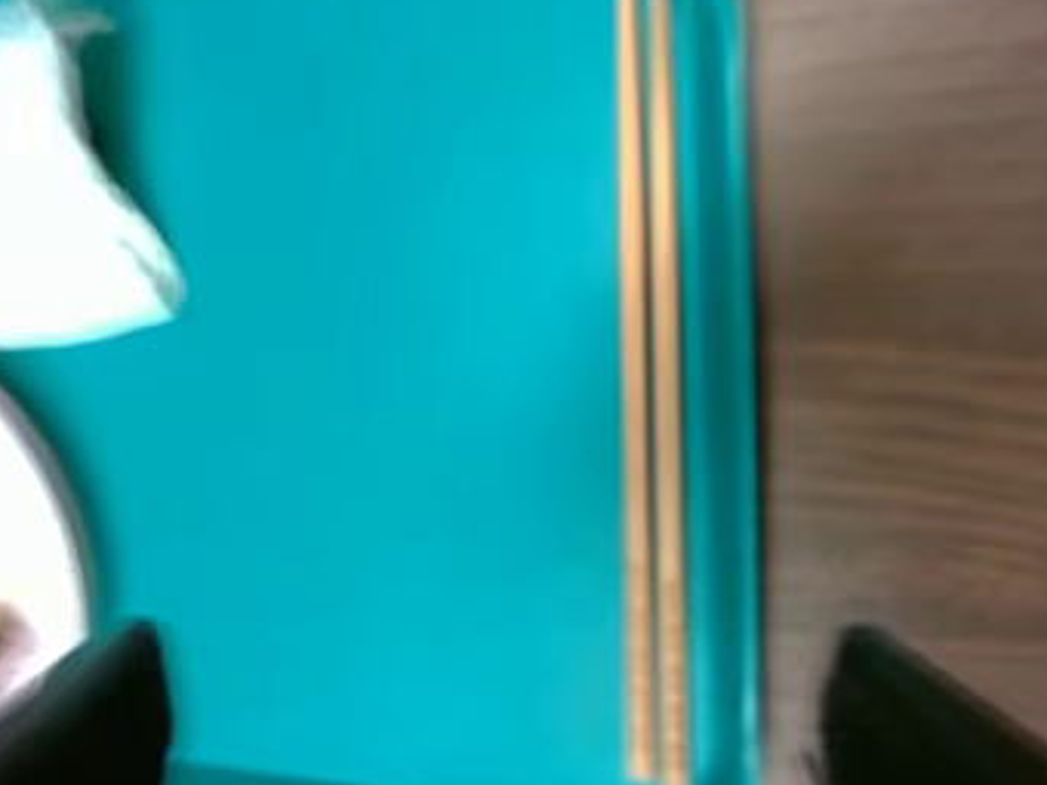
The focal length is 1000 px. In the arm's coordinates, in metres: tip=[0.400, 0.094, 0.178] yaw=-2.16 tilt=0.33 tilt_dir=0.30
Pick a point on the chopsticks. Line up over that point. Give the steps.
Chopsticks: pixel (654, 346)
Spot straight below the gripper: (674, 289)
Offset right in the picture ≈ -0.005 m
Offset up in the picture ≈ -0.016 m
Picture right, in the arm's axes = (cos(yaw), sin(yaw)) = (cos(-2.16), sin(-2.16)) = (-0.556, -0.831)
Picture up, in the arm's axes = (-sin(yaw), cos(yaw)) = (0.831, -0.556)
Move = offset right × picture right + offset up × picture up = -0.005 × (-0.556, -0.831) + (-0.016) × (0.831, -0.556) = (-0.011, 0.013) m
Target = tip + move = (0.400, 0.094) + (-0.011, 0.013) = (0.389, 0.107) m
Length of the move = √((-0.011)² + 0.013²) = 0.017 m
Lined up before moving (within 0.02 m)? 0.017 < 0.02, so yes
